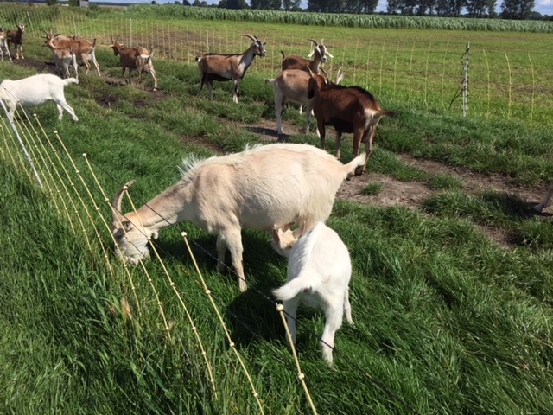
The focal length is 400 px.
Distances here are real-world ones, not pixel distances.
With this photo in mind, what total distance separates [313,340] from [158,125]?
7939mm

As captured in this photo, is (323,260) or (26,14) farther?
(26,14)

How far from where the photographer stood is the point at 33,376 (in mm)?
2580

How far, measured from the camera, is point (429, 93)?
1491cm

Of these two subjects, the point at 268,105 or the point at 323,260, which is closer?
the point at 323,260

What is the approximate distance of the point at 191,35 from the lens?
32.5 meters

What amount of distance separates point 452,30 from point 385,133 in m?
57.1

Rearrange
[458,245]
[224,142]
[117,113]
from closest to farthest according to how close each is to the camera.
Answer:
[458,245], [224,142], [117,113]

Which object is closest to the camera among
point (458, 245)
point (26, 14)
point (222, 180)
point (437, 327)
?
point (437, 327)

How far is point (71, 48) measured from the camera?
16500mm

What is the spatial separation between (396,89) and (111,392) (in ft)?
50.4

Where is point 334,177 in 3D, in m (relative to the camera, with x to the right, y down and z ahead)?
(0.58, -0.30, 4.00)

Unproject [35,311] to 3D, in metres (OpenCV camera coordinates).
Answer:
(-1.86, 0.80, 3.09)

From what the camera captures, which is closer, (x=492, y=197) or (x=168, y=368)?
(x=168, y=368)

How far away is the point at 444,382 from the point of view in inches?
98.5

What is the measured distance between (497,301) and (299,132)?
7406 millimetres

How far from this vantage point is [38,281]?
3375 mm

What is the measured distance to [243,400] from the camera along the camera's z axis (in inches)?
88.5

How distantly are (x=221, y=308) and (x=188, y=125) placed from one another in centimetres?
678

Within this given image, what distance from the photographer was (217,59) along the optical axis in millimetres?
13469

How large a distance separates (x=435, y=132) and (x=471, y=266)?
5233mm

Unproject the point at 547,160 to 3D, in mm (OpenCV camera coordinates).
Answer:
(4686, -815, 6922)

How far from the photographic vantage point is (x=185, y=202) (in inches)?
153
